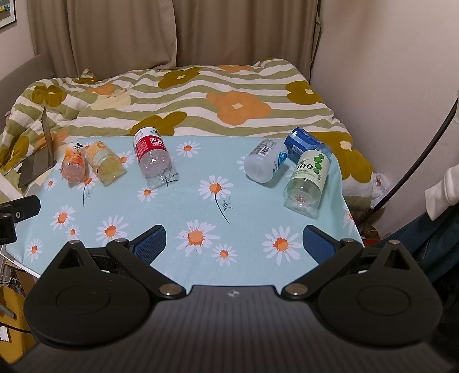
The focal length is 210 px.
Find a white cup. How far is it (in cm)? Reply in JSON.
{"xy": [265, 163], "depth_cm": 36.1}
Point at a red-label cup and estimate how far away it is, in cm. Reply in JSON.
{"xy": [151, 156], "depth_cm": 35.7}
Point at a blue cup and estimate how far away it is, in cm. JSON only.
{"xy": [304, 145], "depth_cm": 39.3}
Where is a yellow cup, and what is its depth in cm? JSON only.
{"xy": [104, 162], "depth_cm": 35.4}
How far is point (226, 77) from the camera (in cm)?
110.8
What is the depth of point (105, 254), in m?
0.078
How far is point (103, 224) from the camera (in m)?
0.321
